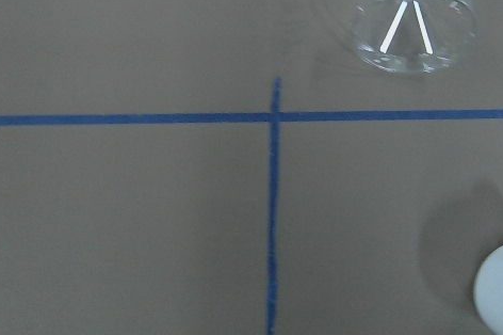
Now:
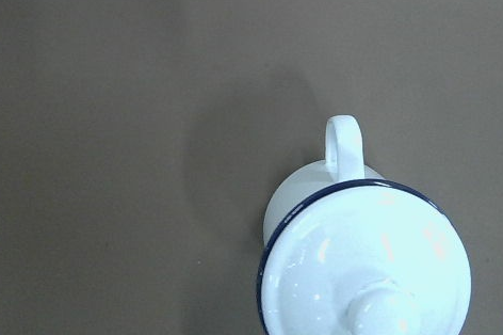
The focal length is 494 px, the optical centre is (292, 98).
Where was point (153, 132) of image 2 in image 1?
[399, 230]
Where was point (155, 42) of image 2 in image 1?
[397, 168]
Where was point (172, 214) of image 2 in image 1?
[413, 286]
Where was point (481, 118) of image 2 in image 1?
out of view
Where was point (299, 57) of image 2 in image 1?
[491, 172]
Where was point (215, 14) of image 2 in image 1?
[435, 147]
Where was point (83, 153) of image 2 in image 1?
[354, 246]
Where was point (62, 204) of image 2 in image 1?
[342, 283]
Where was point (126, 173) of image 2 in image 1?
[382, 259]
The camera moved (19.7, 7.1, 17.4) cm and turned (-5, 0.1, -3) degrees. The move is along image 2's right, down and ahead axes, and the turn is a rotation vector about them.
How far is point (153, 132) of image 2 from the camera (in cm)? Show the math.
In image 1: (399, 230)
Lens distortion: small
Corrected for the turn = (399, 230) rotated by (5, -0.1, 3) degrees = (390, 190)
Disparity in x = 390 - 153 = 237 px
Pixels from centre = 390 - 292 = 98 px
Depth = (focal length * move right - pixels from centre * move ahead) / disparity = (494 * 19.7 - 98 * 17.4) / 237 = (9731.8 - 1705.2) / 237 = 8026.6 / 237 = 33.9 cm
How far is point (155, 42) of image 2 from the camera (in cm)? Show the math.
In image 1: (397, 168)
Lens distortion: small
Corrected for the turn = (397, 168) rotated by (5, -0.1, 3) degrees = (393, 130)
Disparity in x = 393 - 155 = 238 px
Pixels from centre = 393 - 292 = 101 px
Depth = (focal length * move right - pixels from centre * move ahead) / disparity = (494 * 19.7 - 101 * 17.4) / 238 = (9731.8 - 1757.4) / 238 = 7974.4 / 238 = 33.5 cm
